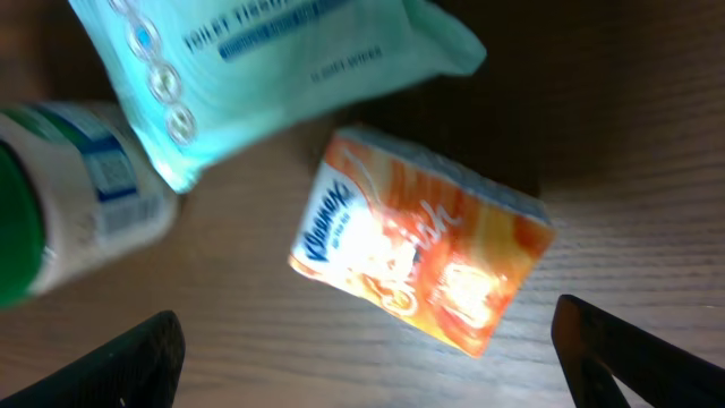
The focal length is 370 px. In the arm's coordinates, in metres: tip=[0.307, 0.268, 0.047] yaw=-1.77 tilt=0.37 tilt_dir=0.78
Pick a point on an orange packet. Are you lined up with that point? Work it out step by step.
Orange packet: at (421, 237)
Where the gripper would land: (384, 292)
Offset right in the picture ≈ 0.012 m
Offset up in the picture ≈ 0.020 m
Picture right, in the arm's axes = (cos(yaw), sin(yaw)) = (cos(-1.77), sin(-1.77)) = (-0.198, -0.980)
Picture up, in the arm's axes = (-sin(yaw), cos(yaw)) = (0.980, -0.198)
Move = offset right × picture right + offset up × picture up = 0.012 × (-0.198, -0.980) + 0.020 × (0.980, -0.198) = (0.017, -0.016) m
Target = tip + move = (0.307, 0.268) + (0.017, -0.016) = (0.324, 0.252) m
Distance to move = √(0.017² + (-0.016)²) = 0.023 m
Lined up (within 0.02 m)? 0.023 ≥ 0.02, so no
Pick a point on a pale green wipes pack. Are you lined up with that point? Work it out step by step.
Pale green wipes pack: at (228, 68)
Where the gripper would land: (384, 292)
Offset right in the picture ≈ -0.052 m
Offset up in the picture ≈ 0.070 m
Picture right, in the arm's axes = (cos(yaw), sin(yaw)) = (cos(-1.77), sin(-1.77)) = (-0.198, -0.980)
Picture up, in the arm's axes = (-sin(yaw), cos(yaw)) = (0.980, -0.198)
Move = offset right × picture right + offset up × picture up = -0.052 × (-0.198, -0.980) + 0.070 × (0.980, -0.198) = (0.079, 0.037) m
Target = tip + move = (0.307, 0.268) + (0.079, 0.037) = (0.386, 0.305) m
Distance to move = √(0.079² + 0.037²) = 0.087 m
Lined up (within 0.02 m)? 0.087 ≥ 0.02, so no
